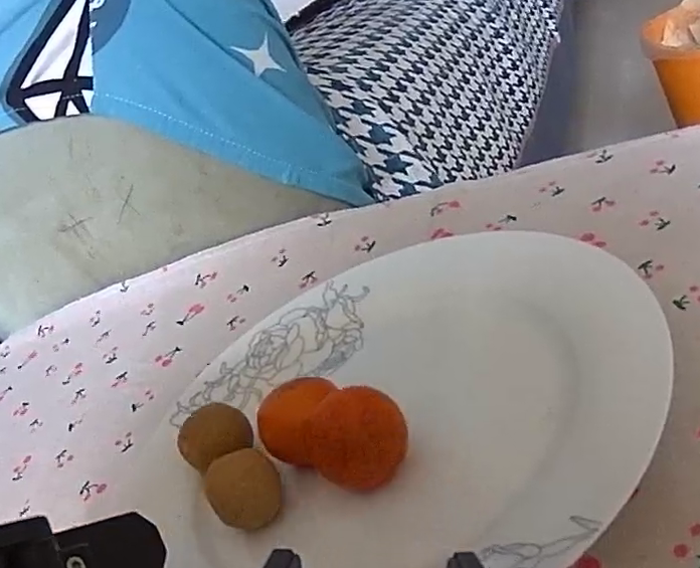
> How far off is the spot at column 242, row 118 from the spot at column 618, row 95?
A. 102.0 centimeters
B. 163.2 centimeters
A
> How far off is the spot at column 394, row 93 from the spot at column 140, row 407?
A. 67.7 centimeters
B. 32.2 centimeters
B
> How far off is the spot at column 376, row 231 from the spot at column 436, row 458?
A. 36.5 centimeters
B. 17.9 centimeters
B
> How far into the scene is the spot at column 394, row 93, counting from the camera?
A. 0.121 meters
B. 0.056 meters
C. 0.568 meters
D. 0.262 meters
C
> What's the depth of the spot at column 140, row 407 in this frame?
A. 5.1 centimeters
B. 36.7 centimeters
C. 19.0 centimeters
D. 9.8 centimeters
B
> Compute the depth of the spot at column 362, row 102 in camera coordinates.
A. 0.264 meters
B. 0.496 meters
B
